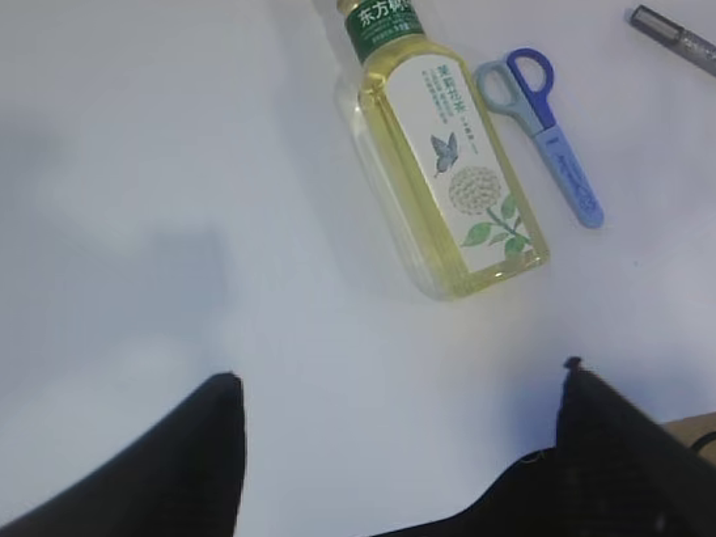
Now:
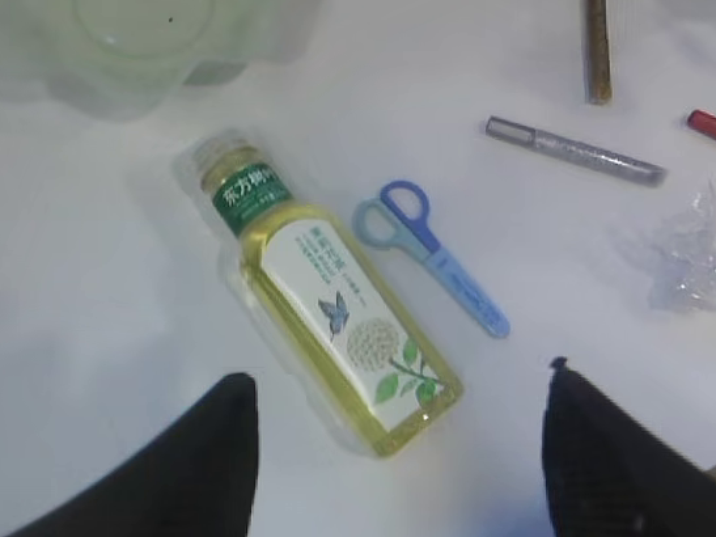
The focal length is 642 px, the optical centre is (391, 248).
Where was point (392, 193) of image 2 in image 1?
[518, 60]
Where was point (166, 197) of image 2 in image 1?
[299, 10]
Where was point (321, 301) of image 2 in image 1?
[434, 138]
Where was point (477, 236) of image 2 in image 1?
[593, 124]
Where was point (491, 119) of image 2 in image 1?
[640, 8]
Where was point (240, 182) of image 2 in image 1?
[378, 5]
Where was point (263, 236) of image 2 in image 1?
[391, 62]
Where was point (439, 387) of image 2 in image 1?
[528, 246]
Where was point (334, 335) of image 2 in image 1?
[439, 173]
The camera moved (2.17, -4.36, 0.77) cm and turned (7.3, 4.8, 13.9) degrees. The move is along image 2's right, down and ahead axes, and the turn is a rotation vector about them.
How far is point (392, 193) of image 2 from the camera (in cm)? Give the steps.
Match in image 1: (518, 60)
Lens distortion: small
Without the rotation = (518, 60) rotated by (-7.3, -4.8, -13.9) degrees = (423, 129)
Parallax in y = 129 - 193 = -64 px
Pixels from centre = 129 - 248 = -119 px
Depth = (focal length * move down - pixels from centre * move ahead) / parallax = (642 * (-4.36) - (-119) * 0.77) / (-64) = (-2799.12 - (-91.63)) / (-64) = -2707.49 / (-64) = 42.3 cm
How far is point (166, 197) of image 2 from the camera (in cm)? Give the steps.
Match in image 1: (299, 10)
Lens distortion: small
Without the rotation = (299, 10) rotated by (-7.3, -4.8, -13.9) degrees = (204, 130)
Parallax in y = 130 - 197 = -67 px
Pixels from centre = 130 - 248 = -118 px
Depth = (focal length * move down - pixels from centre * move ahead) / parallax = (642 * (-4.36) - (-118) * 0.77) / (-67) = (-2799.12 - (-90.86)) / (-67) = -2708.26 / (-67) = 40.4 cm
